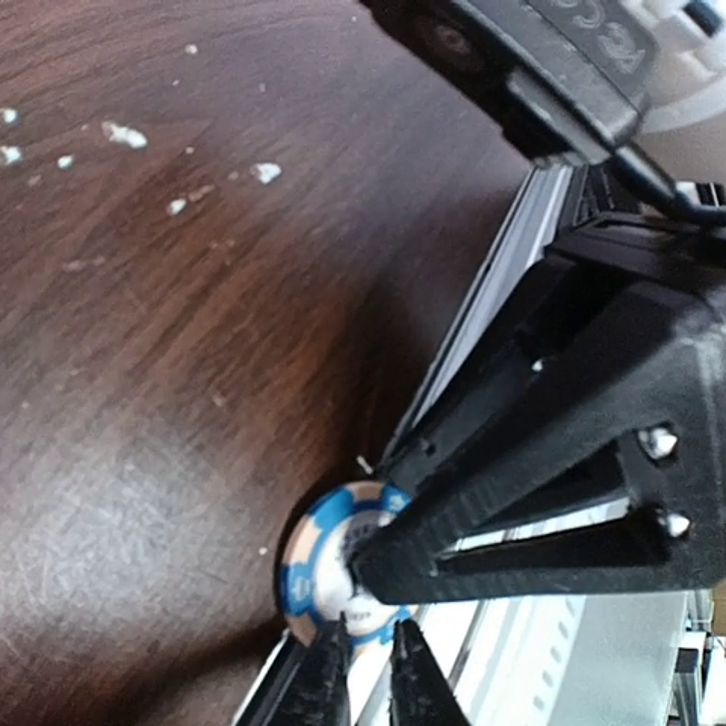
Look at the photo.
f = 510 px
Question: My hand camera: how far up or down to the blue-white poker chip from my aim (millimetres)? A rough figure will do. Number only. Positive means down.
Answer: -9

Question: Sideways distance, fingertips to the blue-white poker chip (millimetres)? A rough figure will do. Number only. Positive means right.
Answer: -11

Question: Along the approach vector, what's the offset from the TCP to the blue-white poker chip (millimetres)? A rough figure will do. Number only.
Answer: 7

